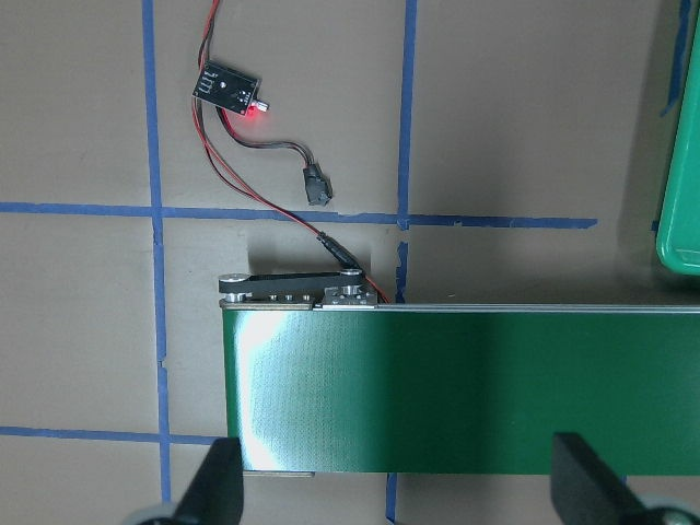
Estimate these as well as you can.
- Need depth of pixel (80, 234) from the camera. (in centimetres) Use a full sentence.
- From the viewpoint of this photo, pixel (80, 234) is 49.9 cm away.
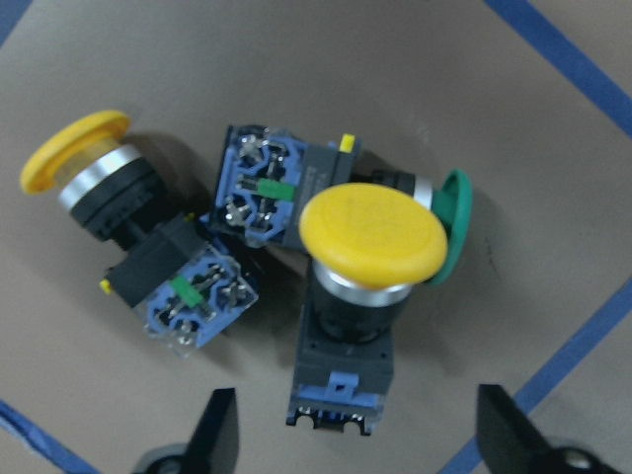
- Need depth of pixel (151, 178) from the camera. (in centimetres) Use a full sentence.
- From the viewpoint of this photo, pixel (151, 178) is 14.8 cm away.
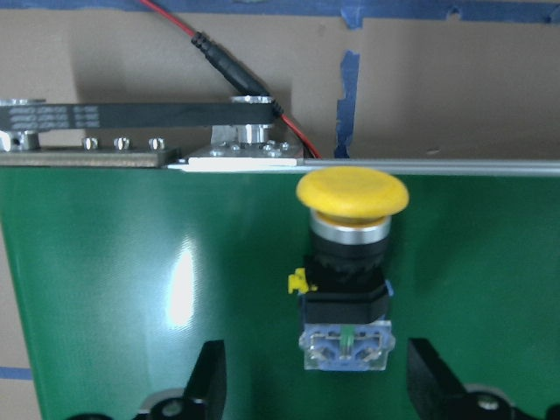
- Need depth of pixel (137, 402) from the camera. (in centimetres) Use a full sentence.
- From the viewpoint of this photo, pixel (137, 402) is 19.5 cm away.
